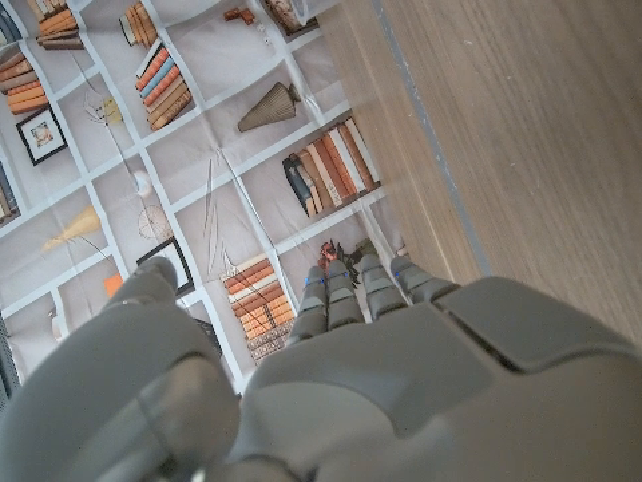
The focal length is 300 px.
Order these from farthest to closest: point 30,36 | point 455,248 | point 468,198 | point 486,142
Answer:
point 30,36 → point 455,248 → point 468,198 → point 486,142

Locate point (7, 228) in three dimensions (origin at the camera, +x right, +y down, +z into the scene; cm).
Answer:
(-70.3, -2.6, 61.9)

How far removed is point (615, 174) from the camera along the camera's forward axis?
0.153m

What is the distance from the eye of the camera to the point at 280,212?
58.2cm

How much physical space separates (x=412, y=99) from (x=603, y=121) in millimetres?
199

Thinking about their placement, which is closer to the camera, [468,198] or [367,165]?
[468,198]

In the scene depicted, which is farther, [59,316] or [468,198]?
[59,316]

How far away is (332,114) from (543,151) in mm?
454

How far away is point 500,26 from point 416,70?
11.7 centimetres

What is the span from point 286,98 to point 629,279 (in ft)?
1.857

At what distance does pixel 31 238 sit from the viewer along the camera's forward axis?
24.11 inches

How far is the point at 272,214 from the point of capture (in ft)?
1.911

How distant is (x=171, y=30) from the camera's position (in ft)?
2.043

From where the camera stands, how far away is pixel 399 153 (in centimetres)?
42.4

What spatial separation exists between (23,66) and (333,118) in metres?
0.732

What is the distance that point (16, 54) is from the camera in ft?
2.155

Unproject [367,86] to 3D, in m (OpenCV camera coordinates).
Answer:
(0.066, -0.209, 0.451)

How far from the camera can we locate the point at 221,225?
0.586 meters

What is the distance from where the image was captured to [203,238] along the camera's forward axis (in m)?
0.586

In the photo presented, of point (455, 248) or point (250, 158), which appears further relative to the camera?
point (250, 158)

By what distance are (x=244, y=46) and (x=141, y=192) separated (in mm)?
351

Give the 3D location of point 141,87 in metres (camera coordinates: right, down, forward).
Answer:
(-0.393, -0.306, 0.630)

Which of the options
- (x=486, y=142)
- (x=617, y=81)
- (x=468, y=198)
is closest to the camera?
(x=617, y=81)
